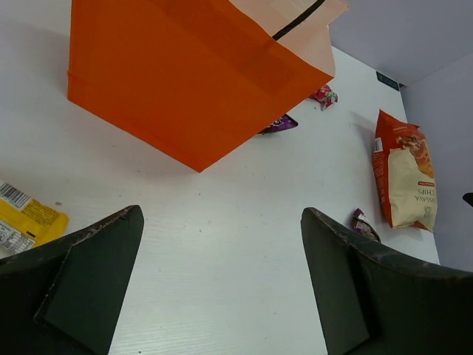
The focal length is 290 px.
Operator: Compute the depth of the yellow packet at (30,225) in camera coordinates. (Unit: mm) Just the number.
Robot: 308
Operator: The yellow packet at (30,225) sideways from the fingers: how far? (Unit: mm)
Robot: left 210
